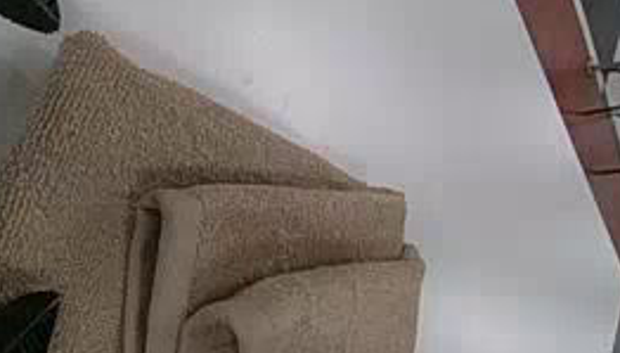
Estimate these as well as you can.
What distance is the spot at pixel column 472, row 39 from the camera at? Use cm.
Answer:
It's roughly 42.2 cm from the lens.
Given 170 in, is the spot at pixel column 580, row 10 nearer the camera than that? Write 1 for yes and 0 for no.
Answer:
1
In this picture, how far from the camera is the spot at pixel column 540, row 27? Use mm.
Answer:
2719 mm.
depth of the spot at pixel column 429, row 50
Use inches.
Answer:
I'd estimate 14.8 in.
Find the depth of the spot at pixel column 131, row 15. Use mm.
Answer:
Roughly 206 mm.
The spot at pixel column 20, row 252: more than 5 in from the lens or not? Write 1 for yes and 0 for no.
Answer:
1
